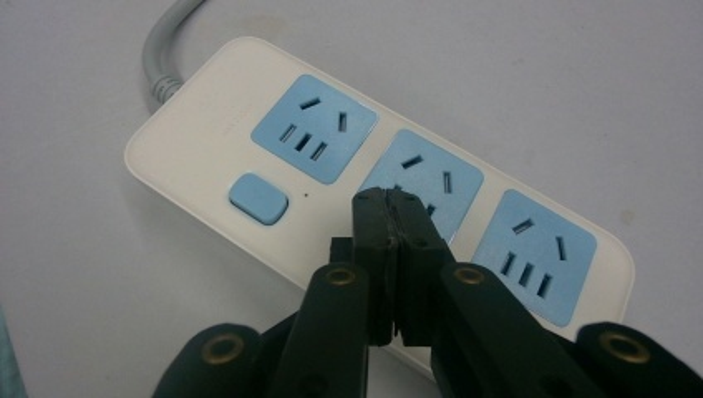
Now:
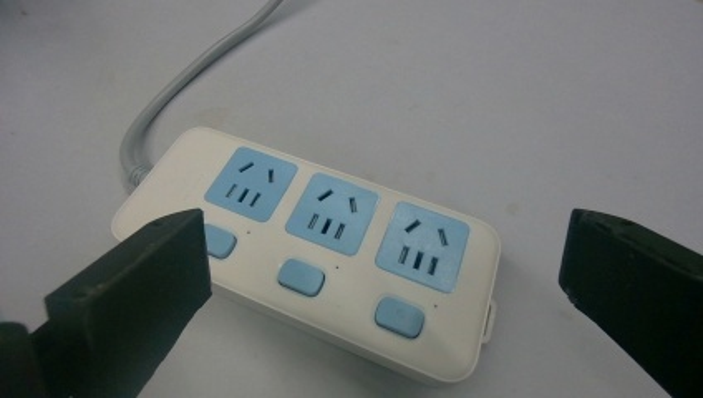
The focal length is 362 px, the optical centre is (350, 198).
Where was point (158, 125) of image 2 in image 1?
[193, 25]
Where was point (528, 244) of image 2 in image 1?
[640, 266]
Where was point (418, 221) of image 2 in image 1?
[531, 221]
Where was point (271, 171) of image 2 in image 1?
[342, 115]
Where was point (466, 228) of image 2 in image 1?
[593, 241]
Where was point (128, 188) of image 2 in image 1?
[150, 104]
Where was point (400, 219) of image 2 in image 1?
[507, 214]
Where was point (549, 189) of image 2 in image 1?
[677, 201]
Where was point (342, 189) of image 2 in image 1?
[435, 158]
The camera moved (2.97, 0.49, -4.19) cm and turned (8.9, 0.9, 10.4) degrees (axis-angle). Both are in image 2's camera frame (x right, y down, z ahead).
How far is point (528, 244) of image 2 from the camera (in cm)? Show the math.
Same point in image 1: (640, 266)
Lens distortion: small
Corrected for the turn = (640, 266) rotated by (-8.9, -0.9, -10.4) degrees = (652, 270)
Shift in x = 652 - 528 = 124 px
Pixels from centre = 652 - 350 = 302 px
Depth = (focal length × move right - pixels from centre × move ahead) / shift = (362 × 2.97 - 302 × (-4.19)) / 124 = (1075.14 - (-1265.38)) / 124 = 2340.52 / 124 = 18.9 cm
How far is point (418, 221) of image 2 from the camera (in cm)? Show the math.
Same point in image 1: (531, 221)
Lens distortion: small
Corrected for the turn = (531, 221) rotated by (-8.9, -0.9, -10.4) degrees = (533, 245)
Shift in x = 533 - 418 = 115 px
Pixels from centre = 533 - 350 = 183 px
Depth = (focal length × move right - pixels from centre × move ahead) / shift = (362 × 2.97 - 183 × (-4.19)) / 115 = (1075.14 - (-766.77)) / 115 = 1841.91 / 115 = 16.0 cm
